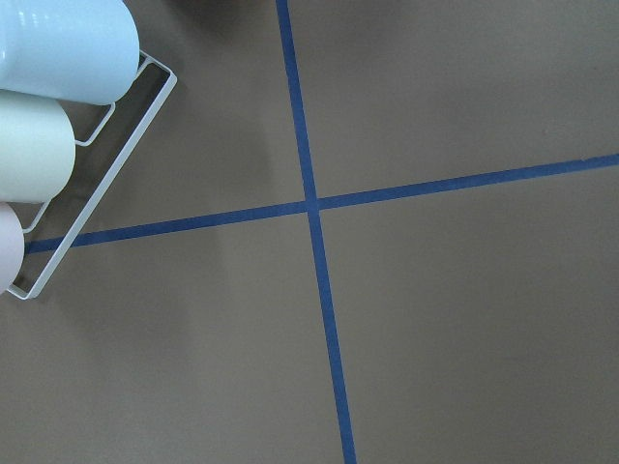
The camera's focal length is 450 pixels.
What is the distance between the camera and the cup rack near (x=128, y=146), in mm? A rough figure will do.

Estimated at 392 millimeters.

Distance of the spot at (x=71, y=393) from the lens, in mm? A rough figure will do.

The camera is 390 millimeters from the spot at (x=71, y=393).

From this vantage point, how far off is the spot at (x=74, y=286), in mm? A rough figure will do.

I'd say 390 millimeters.

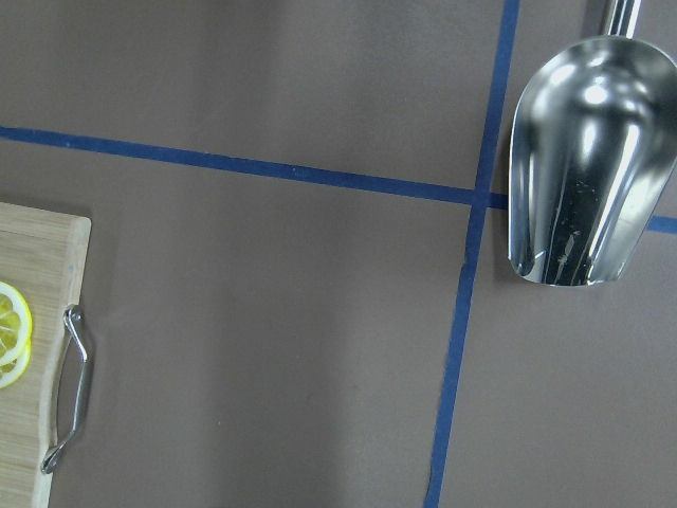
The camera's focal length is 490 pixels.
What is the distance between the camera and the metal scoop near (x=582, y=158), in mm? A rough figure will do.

Estimated at 289 millimeters.

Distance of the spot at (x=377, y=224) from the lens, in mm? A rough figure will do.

The camera is 330 millimeters from the spot at (x=377, y=224).

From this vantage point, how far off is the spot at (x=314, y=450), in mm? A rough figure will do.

I'd say 336 millimeters.

